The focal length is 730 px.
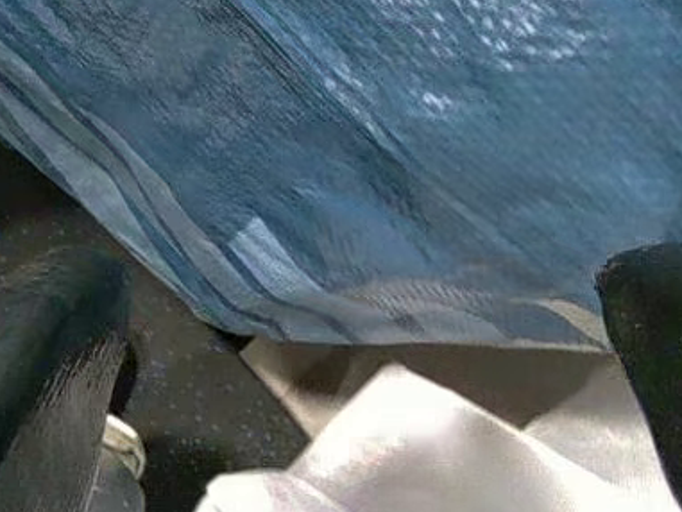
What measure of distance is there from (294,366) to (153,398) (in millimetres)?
134

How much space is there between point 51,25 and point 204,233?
0.298 feet

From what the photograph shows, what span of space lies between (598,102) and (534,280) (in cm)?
5.8

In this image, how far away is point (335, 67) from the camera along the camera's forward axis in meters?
0.154

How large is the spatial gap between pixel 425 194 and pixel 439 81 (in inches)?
1.29

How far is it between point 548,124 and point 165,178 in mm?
146

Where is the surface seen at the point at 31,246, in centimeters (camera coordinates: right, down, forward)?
(-25.7, -0.8, 57.9)

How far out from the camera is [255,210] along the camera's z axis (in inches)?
8.83

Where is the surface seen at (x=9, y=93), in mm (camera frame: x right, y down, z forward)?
(-145, -71, 305)

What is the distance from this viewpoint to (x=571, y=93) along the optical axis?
13.4cm

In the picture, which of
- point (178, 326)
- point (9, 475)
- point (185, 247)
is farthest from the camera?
point (178, 326)

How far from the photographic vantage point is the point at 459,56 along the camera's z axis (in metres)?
0.138

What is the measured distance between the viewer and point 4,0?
0.712ft

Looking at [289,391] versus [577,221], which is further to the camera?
[289,391]

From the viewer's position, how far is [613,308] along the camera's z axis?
101 millimetres

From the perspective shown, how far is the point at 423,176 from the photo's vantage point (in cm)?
16.5

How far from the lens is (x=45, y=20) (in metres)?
0.211

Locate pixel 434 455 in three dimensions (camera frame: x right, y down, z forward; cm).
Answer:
(3.7, 8.2, 30.3)

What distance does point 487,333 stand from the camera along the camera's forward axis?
0.841ft

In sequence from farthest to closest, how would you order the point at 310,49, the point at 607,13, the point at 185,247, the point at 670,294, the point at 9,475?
the point at 185,247
the point at 310,49
the point at 607,13
the point at 670,294
the point at 9,475

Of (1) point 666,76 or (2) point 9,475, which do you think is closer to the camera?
(2) point 9,475

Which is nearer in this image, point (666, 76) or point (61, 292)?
point (61, 292)

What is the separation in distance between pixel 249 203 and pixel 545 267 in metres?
0.091
